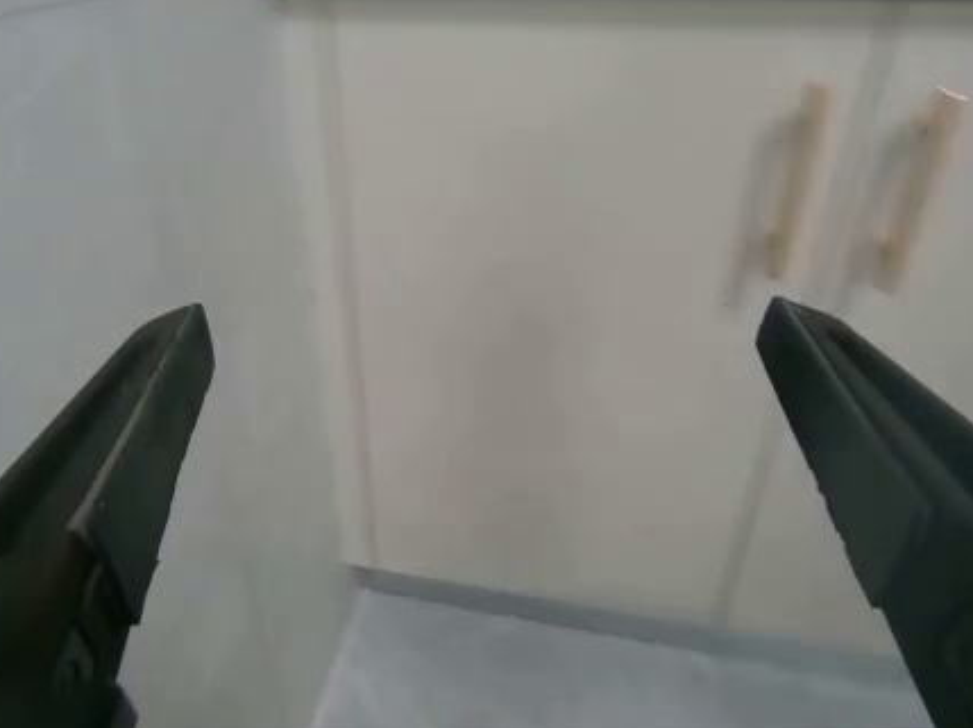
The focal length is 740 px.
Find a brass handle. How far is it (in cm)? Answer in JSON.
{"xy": [940, 123], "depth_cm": 51.5}
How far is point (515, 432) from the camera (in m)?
0.75
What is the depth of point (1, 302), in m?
0.35
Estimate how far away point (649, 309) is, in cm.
64.5
